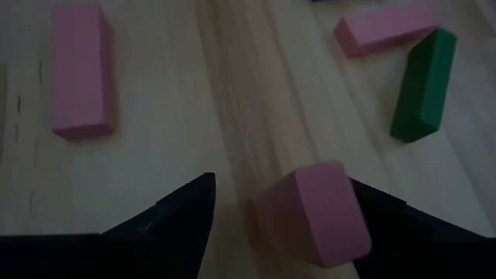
Which direction and how far sideways to align the fingertips with the pink block @ (310, 213), in m?
right: 0.004

